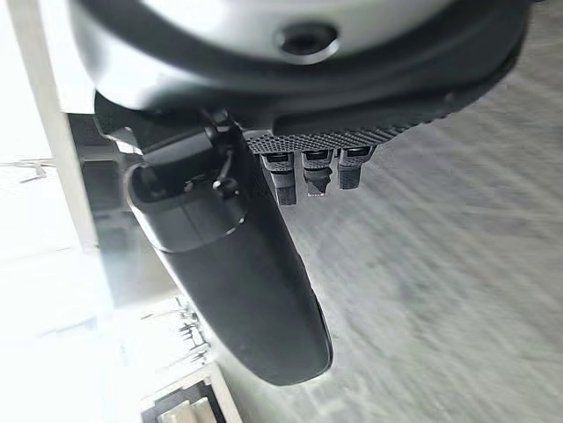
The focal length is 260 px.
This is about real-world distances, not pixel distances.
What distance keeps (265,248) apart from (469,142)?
65.2cm

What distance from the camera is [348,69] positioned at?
0.158ft

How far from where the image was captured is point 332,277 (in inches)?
39.33

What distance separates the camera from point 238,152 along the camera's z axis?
0.216 feet

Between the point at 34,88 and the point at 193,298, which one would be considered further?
the point at 34,88

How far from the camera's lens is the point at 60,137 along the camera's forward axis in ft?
2.04

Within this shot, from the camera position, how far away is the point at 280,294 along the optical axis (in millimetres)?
78

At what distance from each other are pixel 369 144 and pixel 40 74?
0.73 m

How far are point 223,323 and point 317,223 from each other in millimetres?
941

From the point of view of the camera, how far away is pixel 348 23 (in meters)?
0.04

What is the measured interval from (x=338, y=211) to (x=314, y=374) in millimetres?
822

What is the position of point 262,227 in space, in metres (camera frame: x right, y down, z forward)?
(-0.005, 0.002, 0.070)

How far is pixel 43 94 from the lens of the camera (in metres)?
0.55

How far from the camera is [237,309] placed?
0.07 meters

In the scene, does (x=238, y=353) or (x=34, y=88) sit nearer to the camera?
(x=238, y=353)

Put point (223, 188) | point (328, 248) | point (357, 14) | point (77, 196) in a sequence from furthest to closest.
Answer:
point (328, 248) > point (77, 196) > point (223, 188) > point (357, 14)

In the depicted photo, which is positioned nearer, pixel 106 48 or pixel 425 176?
pixel 106 48

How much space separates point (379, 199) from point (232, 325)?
734mm

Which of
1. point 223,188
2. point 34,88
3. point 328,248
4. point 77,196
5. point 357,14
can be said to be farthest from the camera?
point 328,248

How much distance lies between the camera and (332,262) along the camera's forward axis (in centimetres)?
97.9

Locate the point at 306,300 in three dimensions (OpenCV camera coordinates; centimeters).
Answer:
(0.8, 2.6, 8.7)

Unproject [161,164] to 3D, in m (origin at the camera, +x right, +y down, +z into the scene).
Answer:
(-0.028, -0.013, 0.062)
